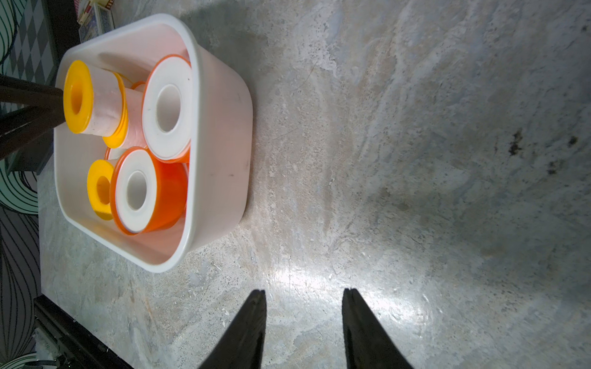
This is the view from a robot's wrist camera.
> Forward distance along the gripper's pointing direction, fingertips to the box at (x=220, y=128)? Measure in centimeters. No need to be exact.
7 cm forward.
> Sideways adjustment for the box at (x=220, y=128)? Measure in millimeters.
52 mm to the left, approximately.
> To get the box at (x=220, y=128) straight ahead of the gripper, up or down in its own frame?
Go up.
